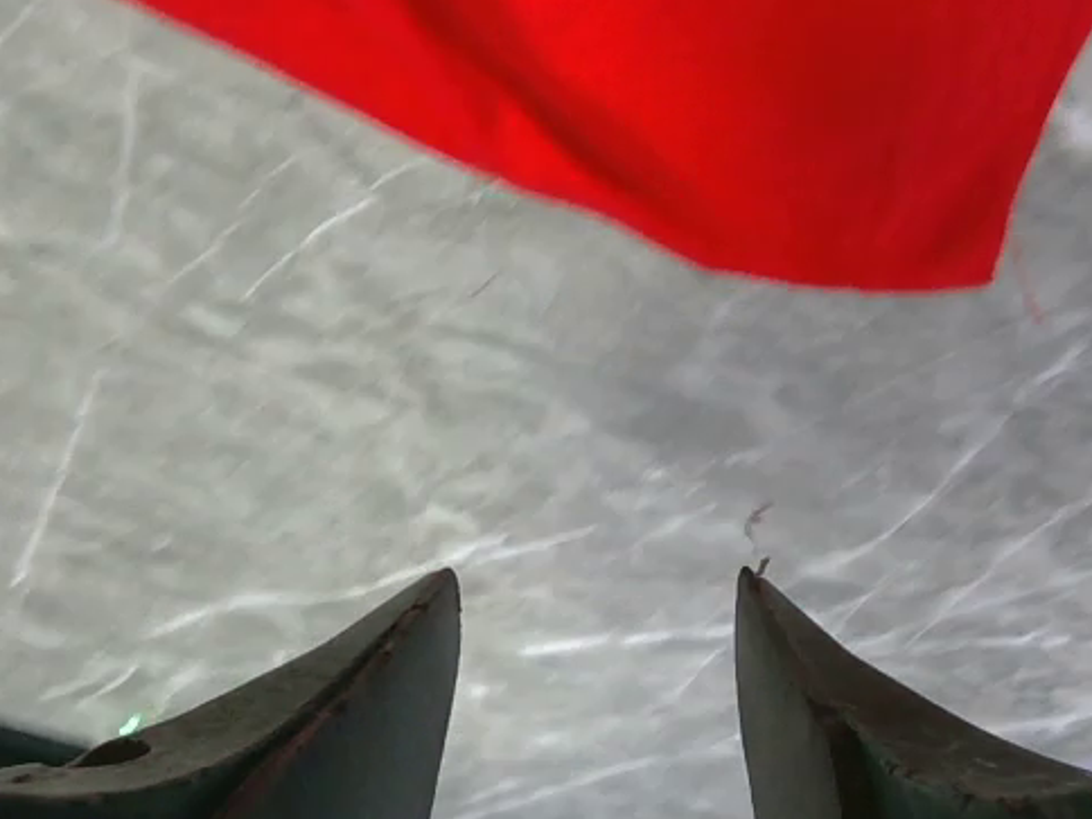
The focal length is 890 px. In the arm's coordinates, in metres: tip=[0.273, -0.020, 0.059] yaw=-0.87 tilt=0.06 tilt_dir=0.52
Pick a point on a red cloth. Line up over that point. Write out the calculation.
Red cloth: at (795, 113)
Spot straight below the gripper: (597, 402)
Gap right in the image ≈ 0.033 m
Gap up in the image ≈ 0.060 m
Image right, in the arm's axes = (cos(yaw), sin(yaw)) = (cos(-0.87), sin(-0.87)) = (0.645, -0.764)
Image up, in the arm's axes = (-sin(yaw), cos(yaw)) = (0.764, 0.645)
Move = gap right · image right + gap up · image up = 0.033 · (0.645, -0.764) + 0.060 · (0.764, 0.645) = (0.067, 0.013) m
Target = tip + move = (0.273, -0.020) + (0.067, 0.013) = (0.340, -0.007) m
Distance to move = √(0.067² + 0.013²) = 0.068 m
Lined up to begin with (within 0.02 m)? 0.068 ≥ 0.02, so no
